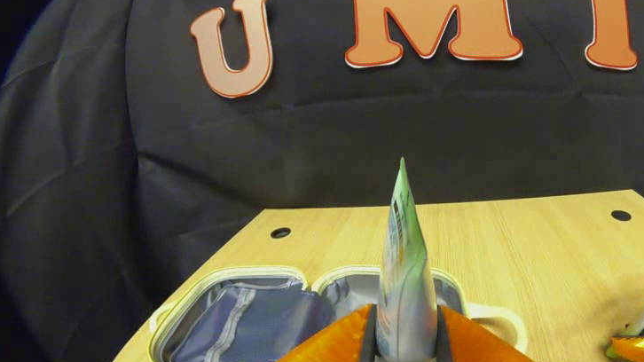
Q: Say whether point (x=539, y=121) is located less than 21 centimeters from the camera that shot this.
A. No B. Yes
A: A.
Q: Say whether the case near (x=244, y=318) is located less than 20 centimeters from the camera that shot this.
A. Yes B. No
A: B.
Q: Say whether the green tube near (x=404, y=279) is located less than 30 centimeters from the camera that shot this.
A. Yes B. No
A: A.
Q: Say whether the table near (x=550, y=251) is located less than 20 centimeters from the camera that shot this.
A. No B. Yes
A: A.
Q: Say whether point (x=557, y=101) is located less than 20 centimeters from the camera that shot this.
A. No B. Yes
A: A.
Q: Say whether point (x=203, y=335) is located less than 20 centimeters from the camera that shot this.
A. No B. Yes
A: A.
